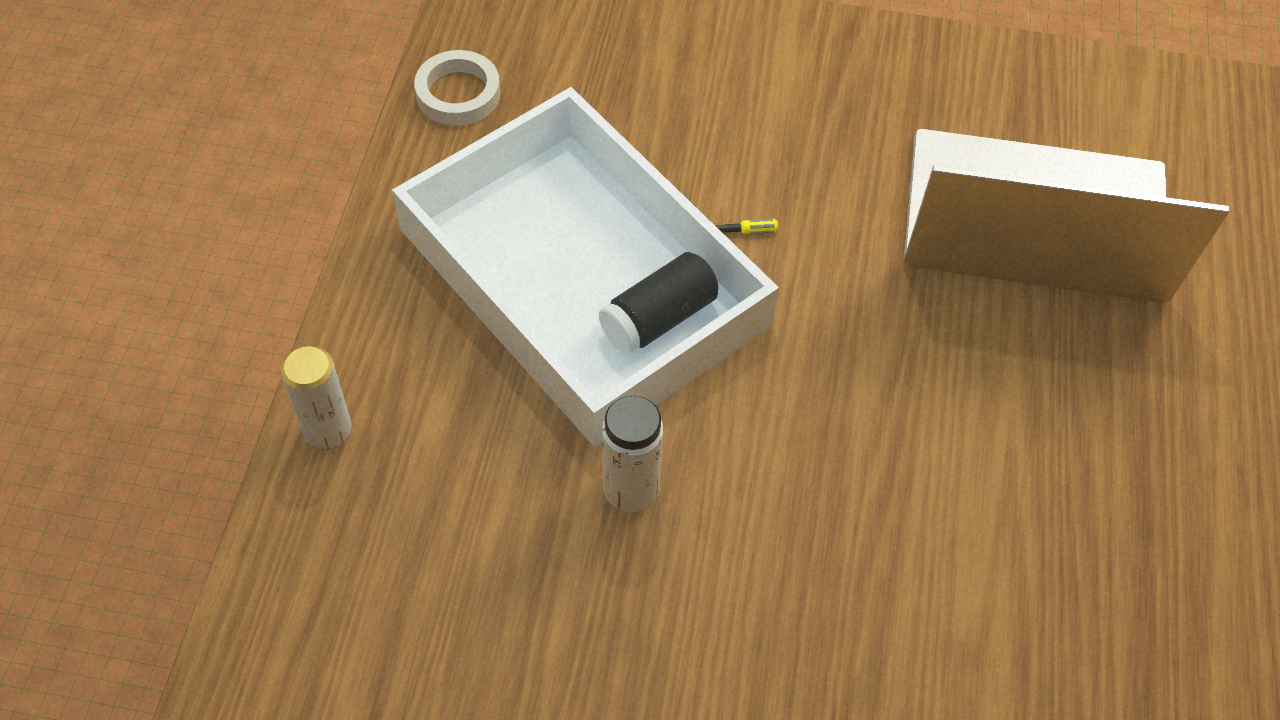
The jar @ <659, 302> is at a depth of 1.62 m.
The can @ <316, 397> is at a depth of 1.49 m.
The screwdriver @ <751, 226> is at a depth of 1.74 m.
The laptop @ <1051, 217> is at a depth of 1.59 m.
